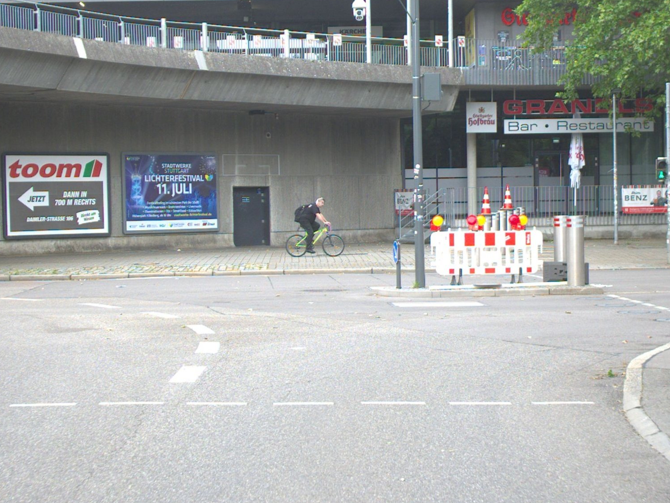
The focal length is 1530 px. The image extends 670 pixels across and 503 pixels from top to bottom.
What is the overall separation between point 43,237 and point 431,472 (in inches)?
1625

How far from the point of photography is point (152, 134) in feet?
170

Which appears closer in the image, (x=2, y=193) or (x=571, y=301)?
(x=571, y=301)

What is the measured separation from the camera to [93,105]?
50.4 m

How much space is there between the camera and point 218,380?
46.7 feet

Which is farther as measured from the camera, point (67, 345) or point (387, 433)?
point (67, 345)

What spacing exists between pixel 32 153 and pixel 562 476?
4167 centimetres

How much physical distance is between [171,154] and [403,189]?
33.3 ft

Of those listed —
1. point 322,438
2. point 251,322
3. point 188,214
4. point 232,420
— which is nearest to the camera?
point 322,438

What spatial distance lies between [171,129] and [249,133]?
3129 mm

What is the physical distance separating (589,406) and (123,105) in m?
40.0

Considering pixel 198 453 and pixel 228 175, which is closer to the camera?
pixel 198 453

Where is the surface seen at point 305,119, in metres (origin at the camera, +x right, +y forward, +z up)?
(-1.05, 55.38, 4.76)

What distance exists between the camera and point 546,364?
52.6 ft

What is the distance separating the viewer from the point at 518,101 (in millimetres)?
58488

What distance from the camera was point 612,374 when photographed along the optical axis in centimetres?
1483

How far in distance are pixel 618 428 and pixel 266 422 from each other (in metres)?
2.61

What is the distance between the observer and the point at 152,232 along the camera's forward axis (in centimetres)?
5170

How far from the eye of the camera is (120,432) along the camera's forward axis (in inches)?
424

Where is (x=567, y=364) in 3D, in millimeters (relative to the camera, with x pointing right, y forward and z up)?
(2444, 16011, -1181)

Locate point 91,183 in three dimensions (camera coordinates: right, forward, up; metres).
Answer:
(-8.04, 50.36, 2.23)

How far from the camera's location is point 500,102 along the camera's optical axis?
58483mm

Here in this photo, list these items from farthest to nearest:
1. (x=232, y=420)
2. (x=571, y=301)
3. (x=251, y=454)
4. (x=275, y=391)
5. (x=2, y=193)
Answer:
1. (x=2, y=193)
2. (x=571, y=301)
3. (x=275, y=391)
4. (x=232, y=420)
5. (x=251, y=454)
